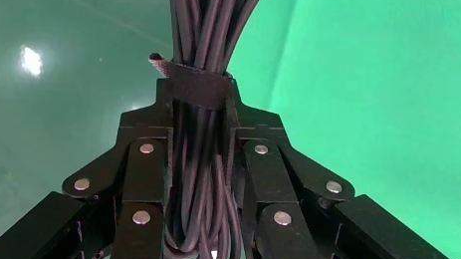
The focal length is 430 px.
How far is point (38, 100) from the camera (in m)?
0.74
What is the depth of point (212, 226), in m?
0.16
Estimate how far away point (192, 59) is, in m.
0.15
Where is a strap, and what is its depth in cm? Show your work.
Pixel: (199, 88)
Edges: (181, 100), (191, 67)
Size in the image = sqrt((191 - 181)^2 + (100 - 67)^2) = 34 px
Physical size: about 1.2 cm
Depth = focal length * physical size / size in the image = 430 * 1.2 / 34 = 15.2 cm
